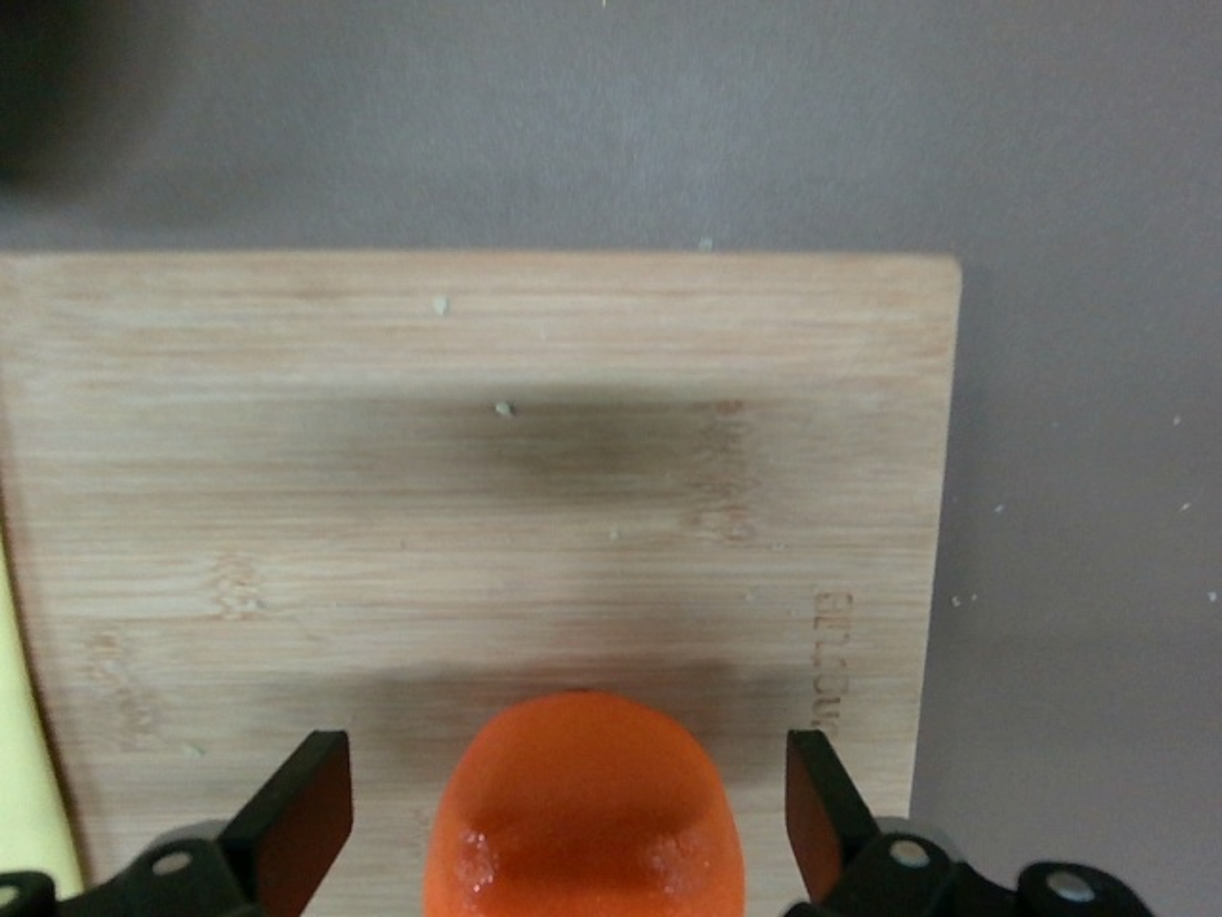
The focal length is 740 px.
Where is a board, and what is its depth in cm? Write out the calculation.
Pixel: (478, 478)
Opposite edges: (18, 585), (930, 585)
Size in the image = 930 - 18 = 912 px
Physical size ≈ 23.1 cm
Distance = focal length × physical size / size in the image = 740 × 23.1 / 912 = 18.7 cm
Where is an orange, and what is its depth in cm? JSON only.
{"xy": [585, 812], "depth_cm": 15.0}
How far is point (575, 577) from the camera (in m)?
0.187
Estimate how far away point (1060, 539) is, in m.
0.205
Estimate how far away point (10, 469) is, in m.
0.177
